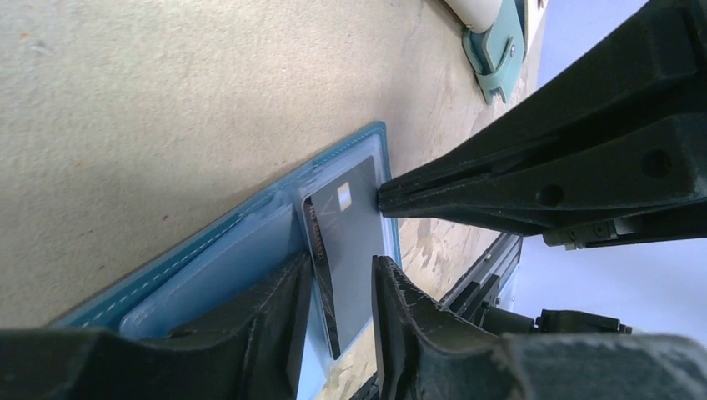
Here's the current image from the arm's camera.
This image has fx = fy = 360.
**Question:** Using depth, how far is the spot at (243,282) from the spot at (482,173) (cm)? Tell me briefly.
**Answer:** It's about 10.2 cm.

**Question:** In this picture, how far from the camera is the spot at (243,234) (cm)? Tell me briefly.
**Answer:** That's 12.4 cm.

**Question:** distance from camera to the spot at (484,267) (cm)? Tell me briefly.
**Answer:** The spot at (484,267) sits about 47.2 cm away.

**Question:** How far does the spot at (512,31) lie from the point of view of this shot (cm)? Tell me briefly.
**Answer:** It's roughly 30.8 cm from the lens.

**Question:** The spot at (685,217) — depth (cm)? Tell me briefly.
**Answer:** 12.5 cm or so.

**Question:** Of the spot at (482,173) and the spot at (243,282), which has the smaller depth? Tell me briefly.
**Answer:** The spot at (243,282) is closest.

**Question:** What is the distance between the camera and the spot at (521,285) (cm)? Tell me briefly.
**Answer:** Close to 69.5 cm.

